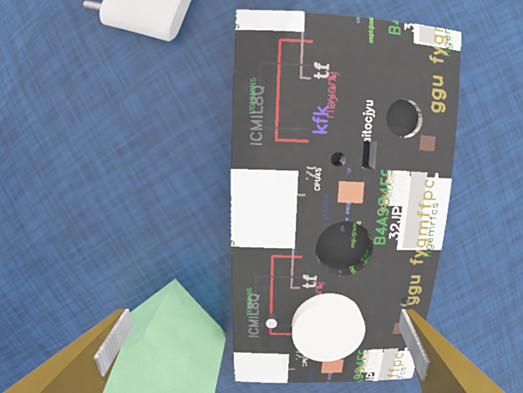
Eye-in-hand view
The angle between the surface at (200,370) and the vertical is 0 degrees.
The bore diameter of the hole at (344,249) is 30 millimeters.
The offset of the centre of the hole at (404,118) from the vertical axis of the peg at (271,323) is 127 millimeters.
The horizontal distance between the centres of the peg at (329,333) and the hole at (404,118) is 119 millimeters.
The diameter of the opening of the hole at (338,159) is 7 millimeters.
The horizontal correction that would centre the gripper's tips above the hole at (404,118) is 97 millimeters.
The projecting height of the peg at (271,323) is 6 millimeters.
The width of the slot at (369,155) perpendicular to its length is 7 millimeters.
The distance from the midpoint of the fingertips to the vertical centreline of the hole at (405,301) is 84 millimeters.
